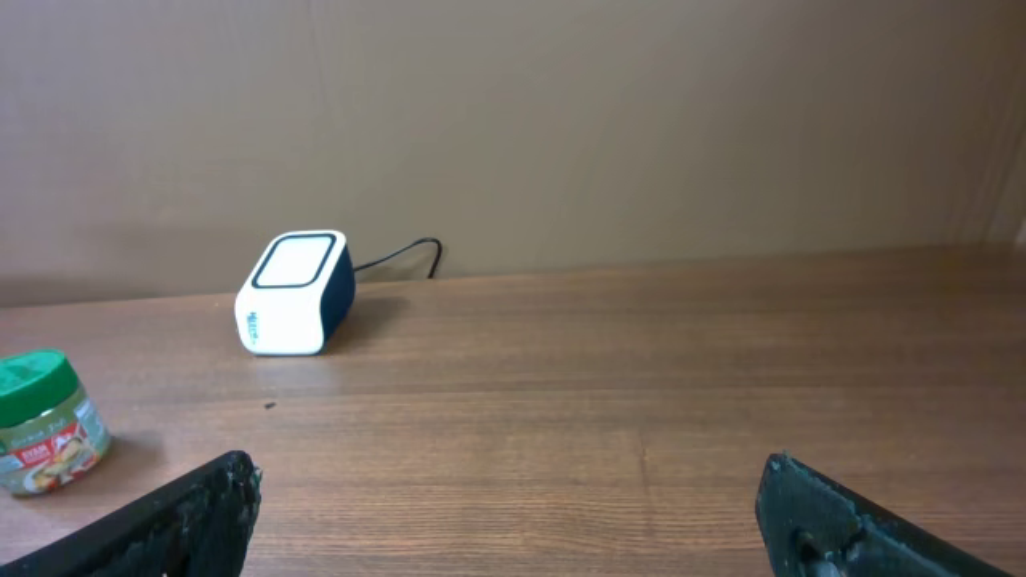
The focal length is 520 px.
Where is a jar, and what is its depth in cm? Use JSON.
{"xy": [55, 438], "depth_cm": 35.7}
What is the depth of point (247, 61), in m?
0.556
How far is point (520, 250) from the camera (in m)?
0.637
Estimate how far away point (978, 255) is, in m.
0.578
